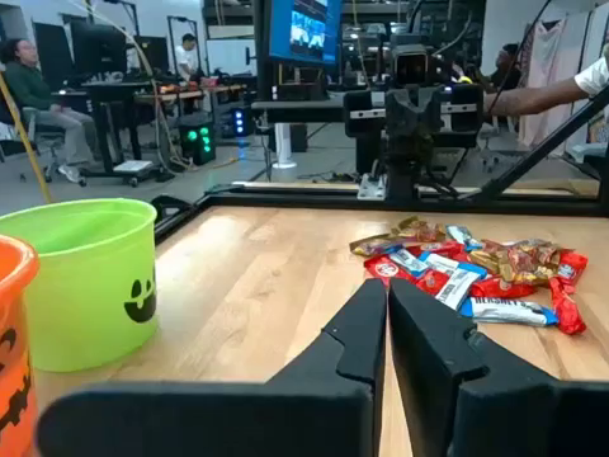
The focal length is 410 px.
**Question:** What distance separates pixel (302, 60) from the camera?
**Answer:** 56.2 in

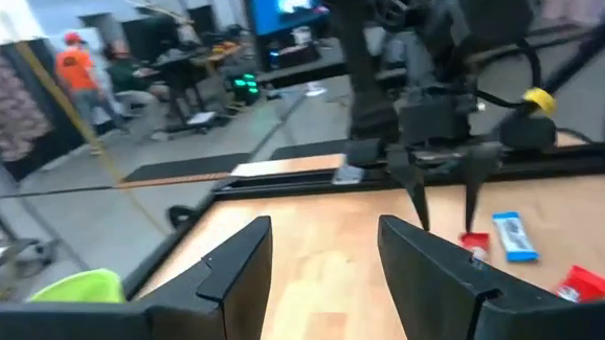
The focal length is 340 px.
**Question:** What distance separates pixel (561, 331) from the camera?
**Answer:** 1.7 in

